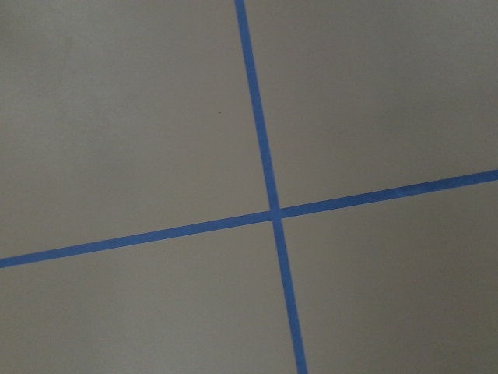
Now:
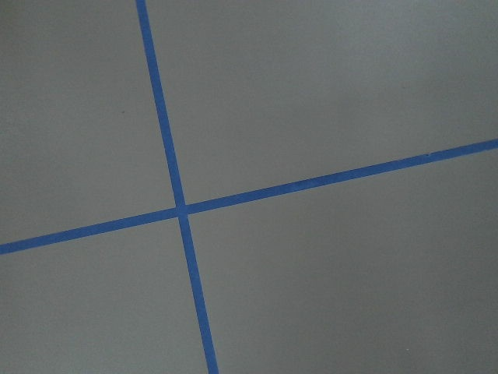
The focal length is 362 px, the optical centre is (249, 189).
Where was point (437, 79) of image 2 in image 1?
out of view
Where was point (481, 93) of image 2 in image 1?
out of view
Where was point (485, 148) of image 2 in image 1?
out of view
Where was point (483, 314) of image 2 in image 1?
out of view
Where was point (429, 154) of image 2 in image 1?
out of view
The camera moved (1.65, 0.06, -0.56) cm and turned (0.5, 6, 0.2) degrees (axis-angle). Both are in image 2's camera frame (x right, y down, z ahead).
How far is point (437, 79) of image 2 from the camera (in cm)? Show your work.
In image 1: out of view, so can't triangulate
Estimated depth: about 39.3 cm
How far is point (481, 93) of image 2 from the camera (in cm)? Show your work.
In image 1: out of view, so can't triangulate
Estimated depth: about 39.4 cm
